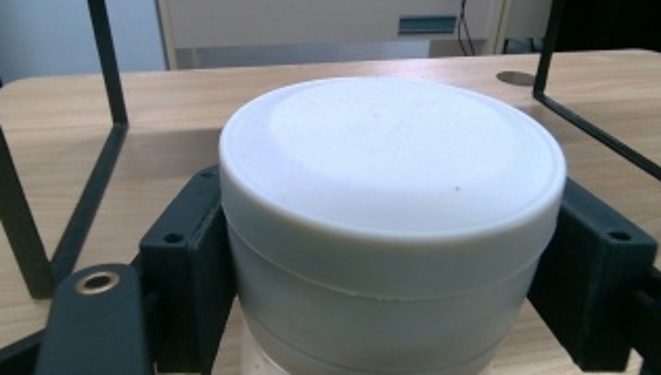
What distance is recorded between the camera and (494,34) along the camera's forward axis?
5.301ft

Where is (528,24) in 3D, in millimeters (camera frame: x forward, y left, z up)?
(1602, -709, 586)

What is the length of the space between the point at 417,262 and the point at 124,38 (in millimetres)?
1541

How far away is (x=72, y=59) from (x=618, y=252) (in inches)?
62.93

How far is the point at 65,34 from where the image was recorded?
1325 mm

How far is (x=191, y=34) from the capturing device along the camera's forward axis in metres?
1.454

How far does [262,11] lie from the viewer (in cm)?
145.2

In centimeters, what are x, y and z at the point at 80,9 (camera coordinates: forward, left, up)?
(130.1, 74.1, 52.7)

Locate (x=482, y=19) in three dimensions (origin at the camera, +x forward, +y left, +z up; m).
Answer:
(1.579, -0.536, 0.593)

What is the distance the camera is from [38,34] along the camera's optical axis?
1.306 meters

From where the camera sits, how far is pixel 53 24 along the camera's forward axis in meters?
1.302

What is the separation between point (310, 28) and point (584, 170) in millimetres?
1319

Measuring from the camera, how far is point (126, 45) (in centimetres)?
138.5

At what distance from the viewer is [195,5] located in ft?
4.623

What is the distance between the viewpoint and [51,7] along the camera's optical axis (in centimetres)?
127.8
